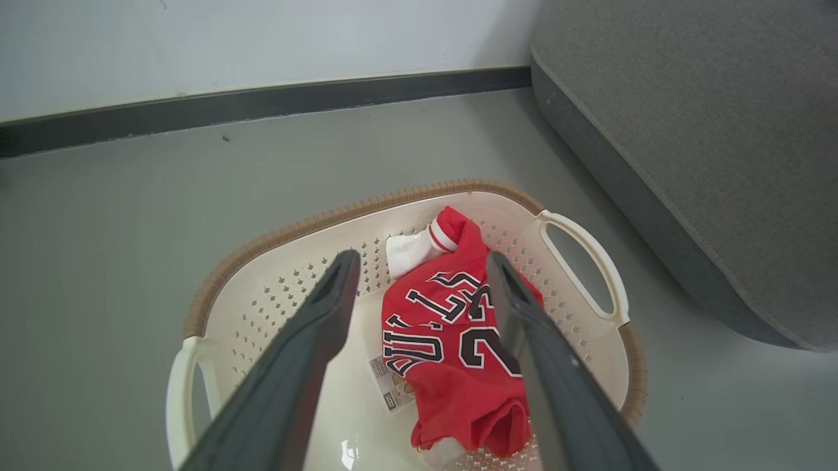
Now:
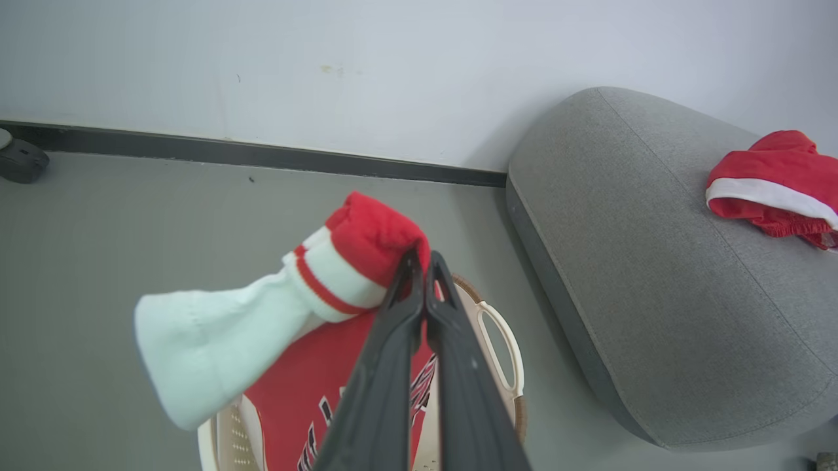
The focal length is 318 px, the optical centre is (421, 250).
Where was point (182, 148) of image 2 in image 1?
[135, 121]
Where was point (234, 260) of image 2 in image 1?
[226, 235]
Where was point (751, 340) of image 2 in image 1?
out of view
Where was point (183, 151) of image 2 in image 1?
[138, 124]
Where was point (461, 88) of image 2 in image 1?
out of view
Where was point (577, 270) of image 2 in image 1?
[654, 150]
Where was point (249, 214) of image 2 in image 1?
[230, 178]
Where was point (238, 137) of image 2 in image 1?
[194, 90]
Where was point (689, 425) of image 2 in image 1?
out of view
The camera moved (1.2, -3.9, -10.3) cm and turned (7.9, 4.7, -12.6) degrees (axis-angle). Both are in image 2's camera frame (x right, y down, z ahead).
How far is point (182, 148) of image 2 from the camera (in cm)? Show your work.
Same point in image 1: (135, 121)
Lens distortion: too large to triangulate
Estimated depth ≈ 52.2 cm
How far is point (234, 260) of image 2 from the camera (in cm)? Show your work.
Same point in image 1: (226, 235)
Lens distortion: small
Corrected for the turn = (226, 235) rotated by (-7.9, -4.7, 12.6) degrees = (193, 232)
Parallax in x = 193 - 234 = -41 px
Pixels from centre = 193 - 421 = -228 px
Depth = (focal length * move right - pixels from centre * move ahead) / parallax = (318 * 1.2 - (-228) * (-10.3)) / (-41) = (381.6 - 2348.4) / (-41) = -1966.8 / (-41) = 48.0 cm
